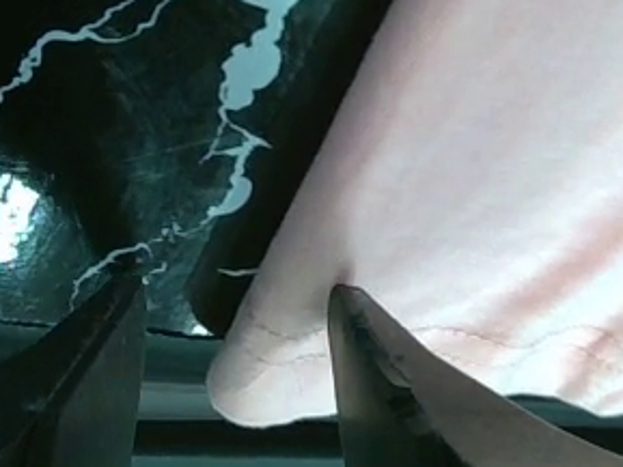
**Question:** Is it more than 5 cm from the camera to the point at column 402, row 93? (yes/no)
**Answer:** Yes.

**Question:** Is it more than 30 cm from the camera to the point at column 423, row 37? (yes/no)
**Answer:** No.

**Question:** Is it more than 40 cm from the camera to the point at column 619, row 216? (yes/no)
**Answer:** No.

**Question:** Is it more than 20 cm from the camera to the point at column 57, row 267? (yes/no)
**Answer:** No.

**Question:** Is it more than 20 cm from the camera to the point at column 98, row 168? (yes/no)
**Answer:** No.

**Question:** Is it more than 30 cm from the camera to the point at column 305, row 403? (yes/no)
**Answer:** No.

